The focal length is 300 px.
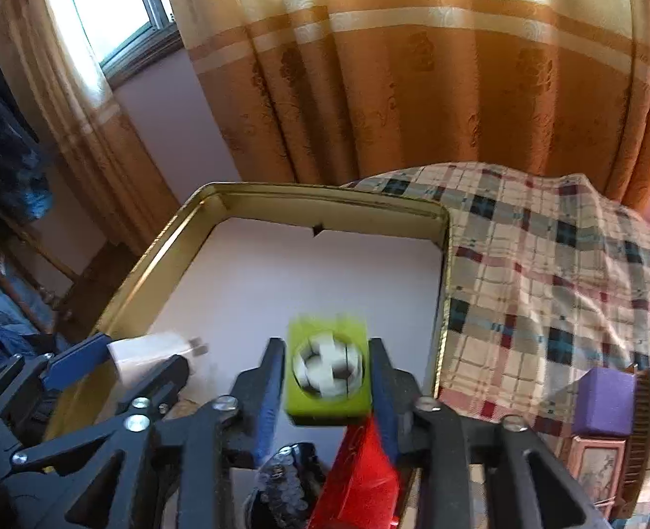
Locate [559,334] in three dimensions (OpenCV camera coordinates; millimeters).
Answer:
(154, 45, 147)

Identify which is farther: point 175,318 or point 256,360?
point 175,318

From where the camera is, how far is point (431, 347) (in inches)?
5.98

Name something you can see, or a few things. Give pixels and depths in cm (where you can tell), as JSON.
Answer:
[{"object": "tray", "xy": [441, 246]}, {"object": "red block", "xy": [359, 484], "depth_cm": 8.1}, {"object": "plaid cloth", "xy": [551, 266], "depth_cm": 17.9}, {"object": "purple cube", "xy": [605, 401]}]

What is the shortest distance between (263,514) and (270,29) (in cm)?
63.8

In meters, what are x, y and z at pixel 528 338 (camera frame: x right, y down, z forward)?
(0.130, 0.046, 0.153)

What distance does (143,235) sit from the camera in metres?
1.116

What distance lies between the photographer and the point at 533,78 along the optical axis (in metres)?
0.304

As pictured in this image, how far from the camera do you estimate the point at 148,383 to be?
11.0 centimetres

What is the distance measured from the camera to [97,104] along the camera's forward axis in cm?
70.8

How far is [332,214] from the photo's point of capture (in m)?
0.218

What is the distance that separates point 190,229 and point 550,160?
23.62 inches

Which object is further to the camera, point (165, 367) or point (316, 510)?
point (165, 367)

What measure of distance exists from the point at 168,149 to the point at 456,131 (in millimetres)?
957

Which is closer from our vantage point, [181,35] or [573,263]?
[573,263]

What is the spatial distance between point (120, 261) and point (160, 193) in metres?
0.576

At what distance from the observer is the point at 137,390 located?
0.340 feet

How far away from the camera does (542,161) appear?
40.1 cm
